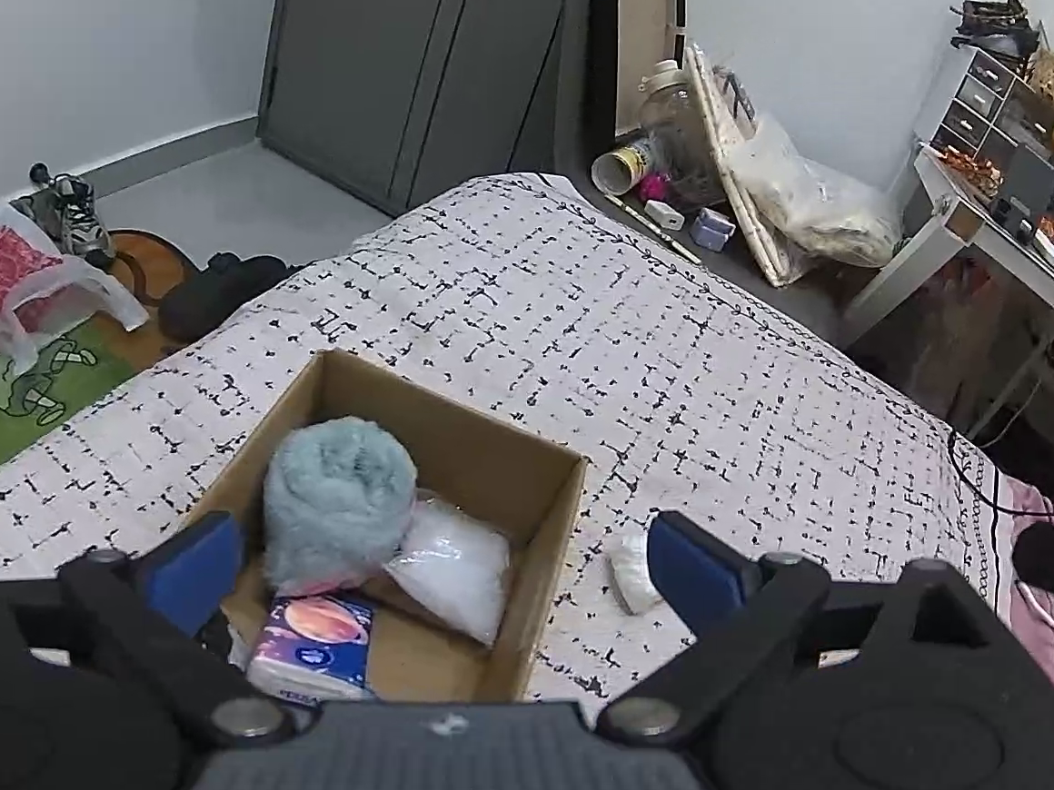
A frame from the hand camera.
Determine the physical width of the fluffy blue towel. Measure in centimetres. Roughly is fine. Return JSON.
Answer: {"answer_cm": 7}
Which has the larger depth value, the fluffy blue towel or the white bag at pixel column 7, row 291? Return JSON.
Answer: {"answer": "white bag"}
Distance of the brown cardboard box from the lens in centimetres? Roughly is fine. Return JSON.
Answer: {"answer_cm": 36}
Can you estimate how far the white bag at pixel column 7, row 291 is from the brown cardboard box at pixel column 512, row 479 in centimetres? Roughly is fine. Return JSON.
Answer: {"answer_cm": 95}
